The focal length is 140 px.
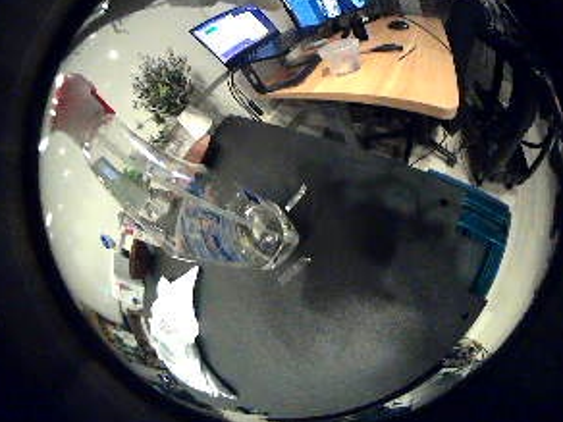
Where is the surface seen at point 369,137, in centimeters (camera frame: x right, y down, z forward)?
(65.7, -51.9, 85.7)

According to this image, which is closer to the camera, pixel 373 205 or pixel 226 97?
pixel 373 205

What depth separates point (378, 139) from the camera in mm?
832

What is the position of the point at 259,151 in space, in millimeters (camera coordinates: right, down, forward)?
(-51, -127, 296)

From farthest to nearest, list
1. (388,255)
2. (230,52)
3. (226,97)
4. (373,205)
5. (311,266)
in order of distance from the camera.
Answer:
(226,97), (230,52), (311,266), (373,205), (388,255)

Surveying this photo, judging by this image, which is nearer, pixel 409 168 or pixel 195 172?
pixel 195 172

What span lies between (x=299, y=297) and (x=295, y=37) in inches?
25.31

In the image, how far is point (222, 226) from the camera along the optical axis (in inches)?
3.57

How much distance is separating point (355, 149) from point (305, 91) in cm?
28.2

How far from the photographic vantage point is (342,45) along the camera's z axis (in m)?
0.194

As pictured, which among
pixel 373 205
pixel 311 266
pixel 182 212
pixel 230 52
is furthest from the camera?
pixel 230 52

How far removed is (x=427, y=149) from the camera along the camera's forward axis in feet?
1.988

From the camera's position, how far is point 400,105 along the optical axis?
0.509ft

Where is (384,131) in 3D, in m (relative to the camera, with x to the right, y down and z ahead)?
(0.791, -0.564, 0.813)

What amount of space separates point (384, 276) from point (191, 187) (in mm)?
172

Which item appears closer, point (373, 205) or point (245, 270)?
point (373, 205)

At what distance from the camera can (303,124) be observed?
0.878m

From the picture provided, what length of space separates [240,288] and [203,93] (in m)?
0.747

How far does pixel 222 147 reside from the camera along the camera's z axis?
432mm

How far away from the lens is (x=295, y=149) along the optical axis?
0.235m

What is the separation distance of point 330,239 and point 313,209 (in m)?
0.045

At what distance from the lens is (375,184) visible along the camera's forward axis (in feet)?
0.472

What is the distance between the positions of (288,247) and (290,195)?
84 millimetres
